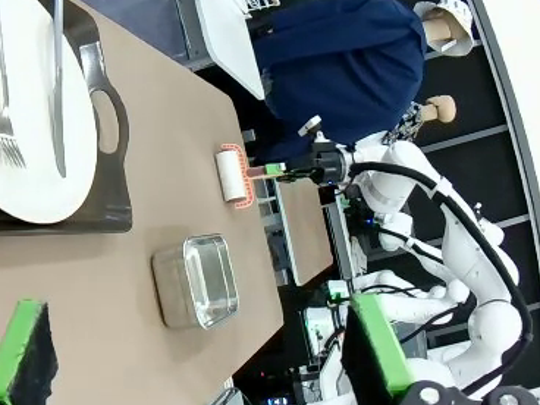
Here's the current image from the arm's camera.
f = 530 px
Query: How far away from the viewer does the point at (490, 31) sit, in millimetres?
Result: About 3788 millimetres.
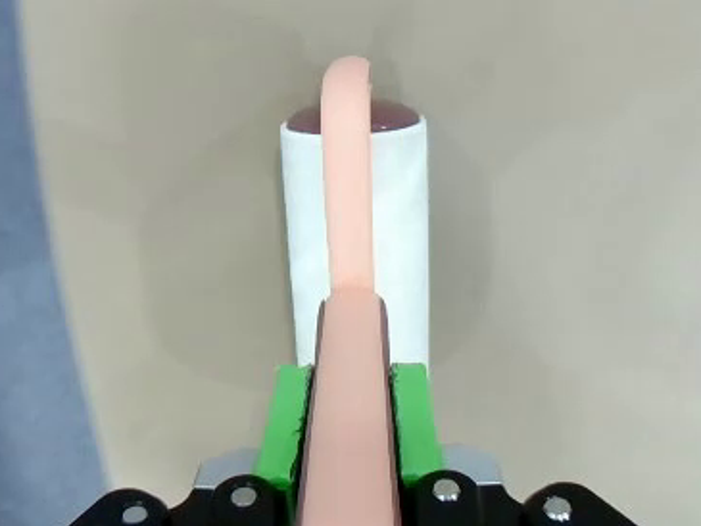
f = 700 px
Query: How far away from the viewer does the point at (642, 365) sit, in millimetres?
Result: About 298 millimetres.
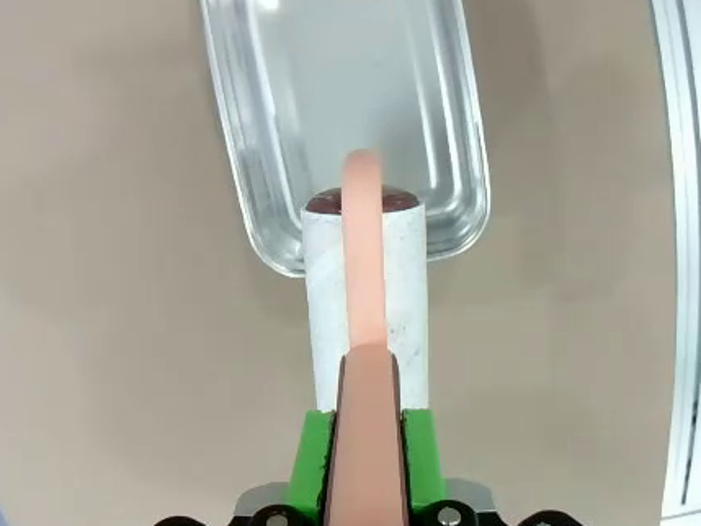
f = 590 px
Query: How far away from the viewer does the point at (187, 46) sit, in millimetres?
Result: About 341 millimetres.
